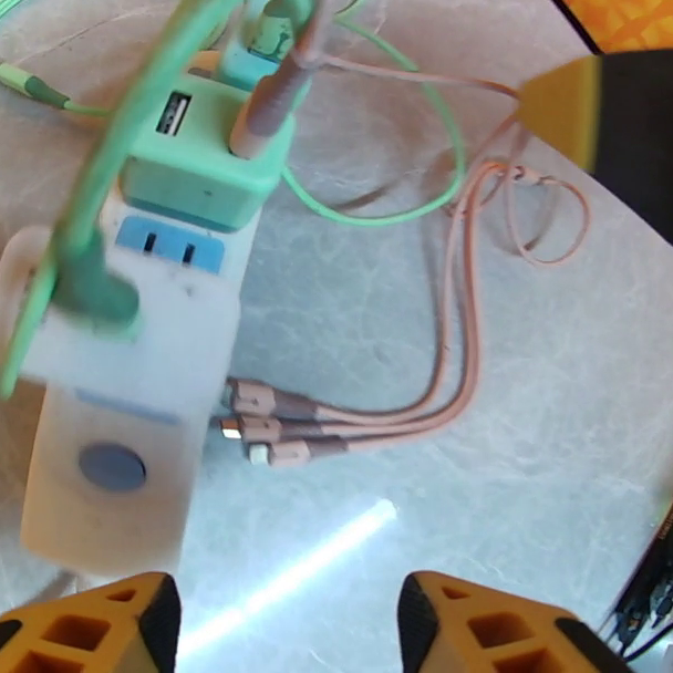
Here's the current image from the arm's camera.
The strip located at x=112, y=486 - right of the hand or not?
no
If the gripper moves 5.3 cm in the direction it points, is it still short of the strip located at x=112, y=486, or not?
no
